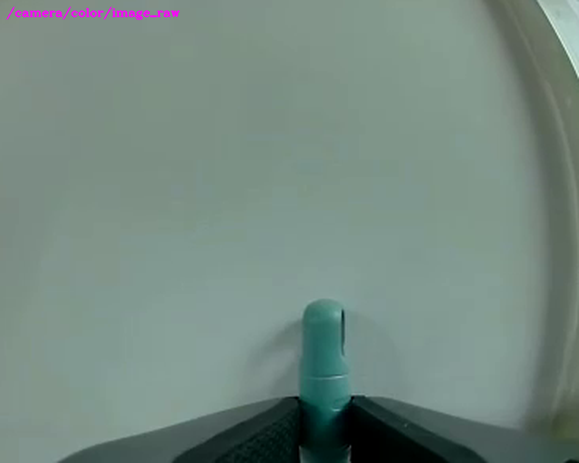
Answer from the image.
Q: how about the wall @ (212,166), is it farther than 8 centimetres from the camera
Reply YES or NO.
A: YES
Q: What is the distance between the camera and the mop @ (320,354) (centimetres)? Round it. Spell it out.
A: Eight centimetres
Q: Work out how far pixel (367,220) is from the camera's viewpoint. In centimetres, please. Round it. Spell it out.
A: Twelve centimetres
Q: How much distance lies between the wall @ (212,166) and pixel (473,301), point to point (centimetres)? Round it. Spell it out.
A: Sixteen centimetres
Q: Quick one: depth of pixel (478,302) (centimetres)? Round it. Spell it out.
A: Eleven centimetres
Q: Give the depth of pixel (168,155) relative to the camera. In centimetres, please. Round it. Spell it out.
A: Thirteen centimetres
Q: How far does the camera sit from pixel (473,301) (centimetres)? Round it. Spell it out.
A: Eleven centimetres
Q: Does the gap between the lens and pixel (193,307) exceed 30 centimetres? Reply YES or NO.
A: NO
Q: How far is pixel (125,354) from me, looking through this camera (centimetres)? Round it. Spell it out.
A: Eleven centimetres
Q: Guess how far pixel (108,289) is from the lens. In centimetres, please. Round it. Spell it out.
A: Twelve centimetres
